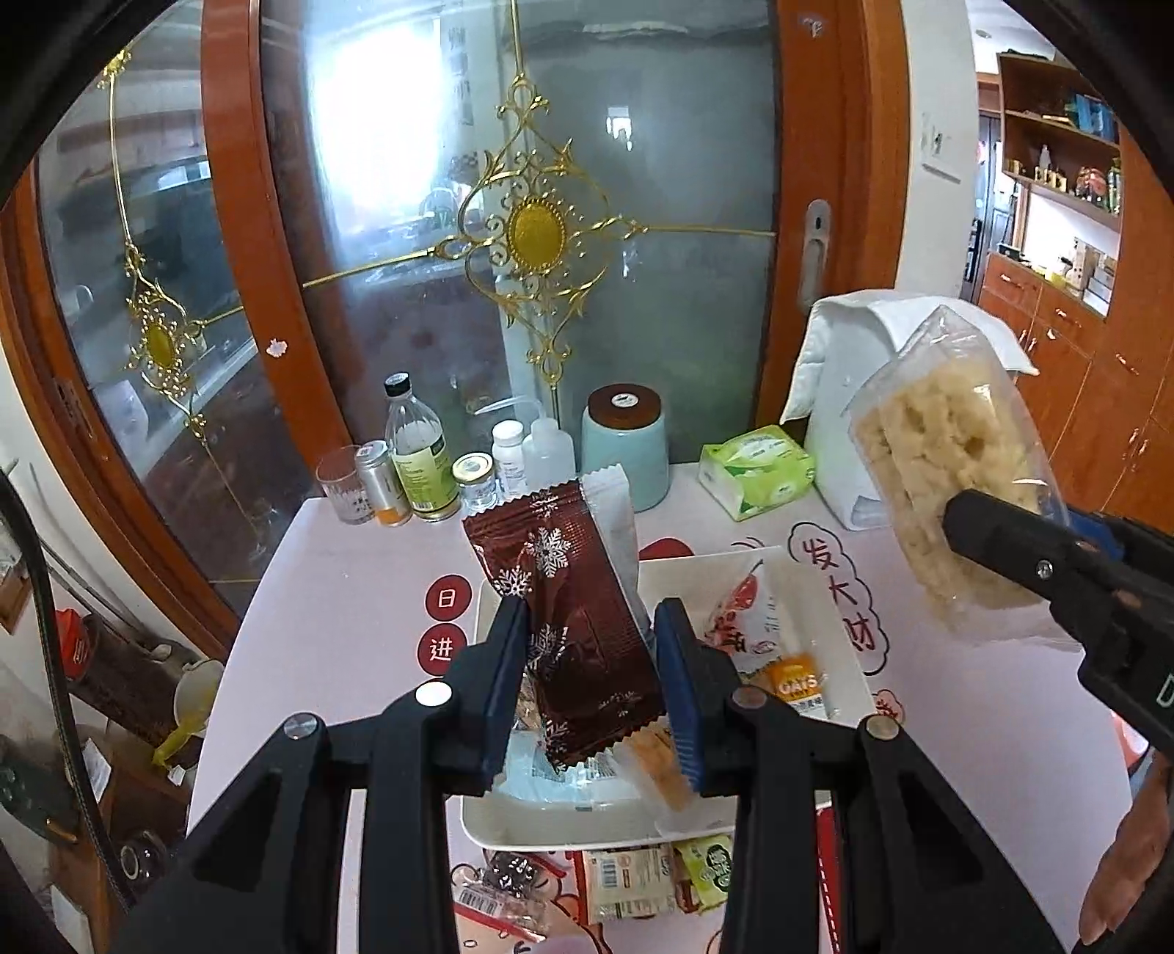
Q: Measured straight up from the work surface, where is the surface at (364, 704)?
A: ~0.0 inches
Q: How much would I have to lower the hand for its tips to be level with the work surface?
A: ~11.6 inches
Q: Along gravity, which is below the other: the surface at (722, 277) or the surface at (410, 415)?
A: the surface at (410, 415)
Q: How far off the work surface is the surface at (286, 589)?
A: ~0.0 inches
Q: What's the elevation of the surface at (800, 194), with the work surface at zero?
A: ~15.2 inches
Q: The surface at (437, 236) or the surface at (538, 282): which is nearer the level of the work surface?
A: the surface at (538, 282)
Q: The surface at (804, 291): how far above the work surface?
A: ~10.0 inches
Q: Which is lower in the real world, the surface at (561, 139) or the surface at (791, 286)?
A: the surface at (791, 286)
